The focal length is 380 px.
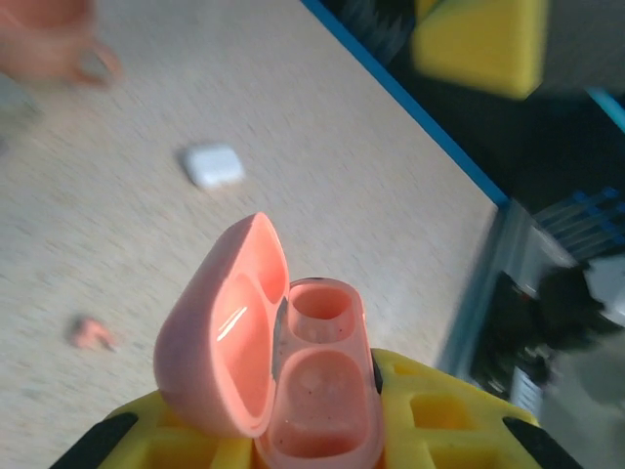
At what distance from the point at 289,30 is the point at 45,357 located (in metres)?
0.56

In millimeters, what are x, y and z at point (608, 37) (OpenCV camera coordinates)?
(86, -57, 110)

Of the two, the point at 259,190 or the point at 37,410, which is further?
the point at 259,190

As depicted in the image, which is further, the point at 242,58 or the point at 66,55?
the point at 242,58

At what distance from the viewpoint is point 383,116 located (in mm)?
631

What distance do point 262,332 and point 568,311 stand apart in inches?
18.22

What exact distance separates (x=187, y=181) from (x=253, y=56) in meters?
0.25

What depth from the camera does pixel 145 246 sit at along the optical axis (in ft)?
1.12

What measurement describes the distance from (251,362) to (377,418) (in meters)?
0.02

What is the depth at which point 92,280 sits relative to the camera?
1.005 ft

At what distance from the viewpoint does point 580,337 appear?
0.42 metres

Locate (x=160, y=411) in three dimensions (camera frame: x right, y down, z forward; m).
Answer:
(-0.025, 0.030, 0.063)

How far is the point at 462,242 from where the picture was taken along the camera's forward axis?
0.58 metres

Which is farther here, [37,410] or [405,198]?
[405,198]

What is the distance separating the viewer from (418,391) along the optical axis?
6.7 centimetres

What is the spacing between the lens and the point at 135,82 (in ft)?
1.36

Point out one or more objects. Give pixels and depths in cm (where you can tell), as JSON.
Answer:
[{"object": "lid", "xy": [226, 333]}, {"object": "pink charging case", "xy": [317, 411], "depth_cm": 6.4}]

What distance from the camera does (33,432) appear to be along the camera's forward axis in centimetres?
24.9
